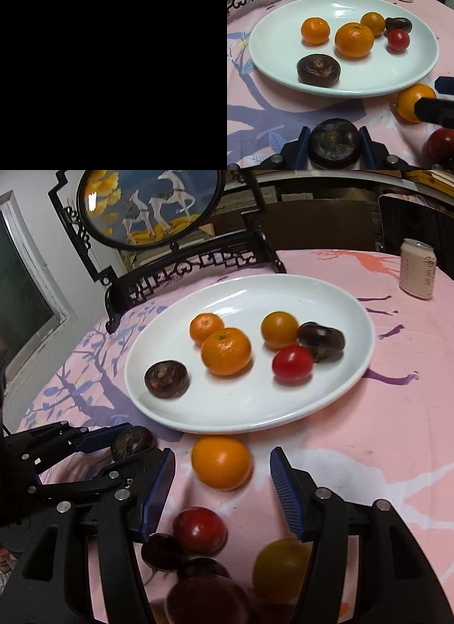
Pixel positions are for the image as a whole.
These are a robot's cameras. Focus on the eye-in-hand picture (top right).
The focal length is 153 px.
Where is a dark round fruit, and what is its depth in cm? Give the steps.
Position in the image: (334, 145)
Edge pixels: (309, 141), (361, 147)
Size in pixels = √((361 − 309)² + (147 − 141)²) = 52 px
True size ≈ 3.8 cm
Distance = focal length × true size / size in pixels = 153 × 3.8 / 52 = 11.2 cm
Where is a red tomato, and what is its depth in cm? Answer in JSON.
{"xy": [399, 40], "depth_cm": 17.0}
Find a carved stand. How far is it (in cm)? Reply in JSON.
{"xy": [239, 0], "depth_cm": 28.0}
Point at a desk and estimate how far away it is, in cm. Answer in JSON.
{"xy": [234, 107], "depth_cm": 14.7}
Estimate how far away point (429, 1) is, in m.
0.373
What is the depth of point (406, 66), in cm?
16.8
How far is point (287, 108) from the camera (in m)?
0.146
